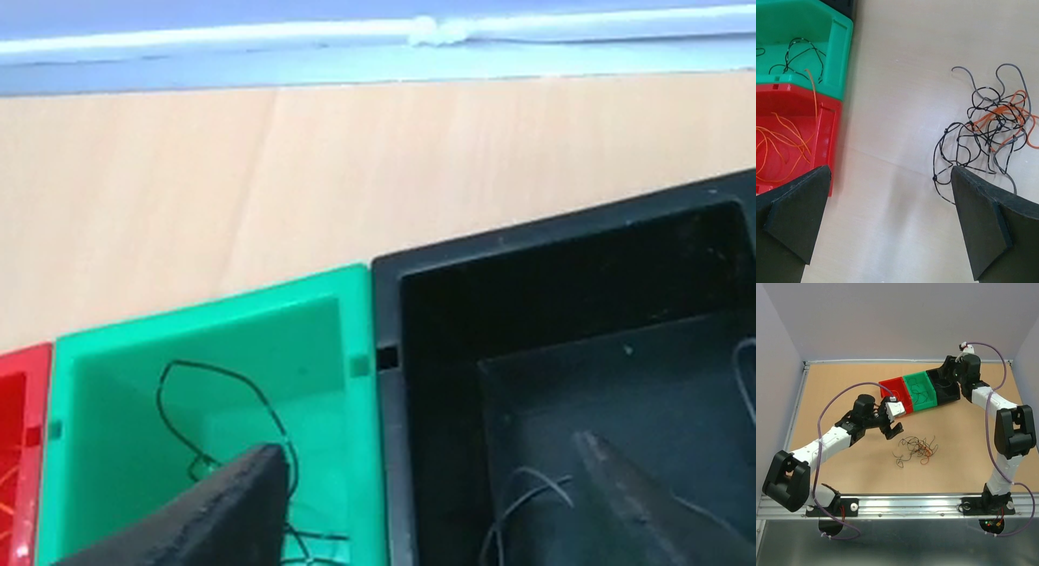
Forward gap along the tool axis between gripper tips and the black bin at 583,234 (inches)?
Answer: 3.9
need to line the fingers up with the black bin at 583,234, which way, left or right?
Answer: right
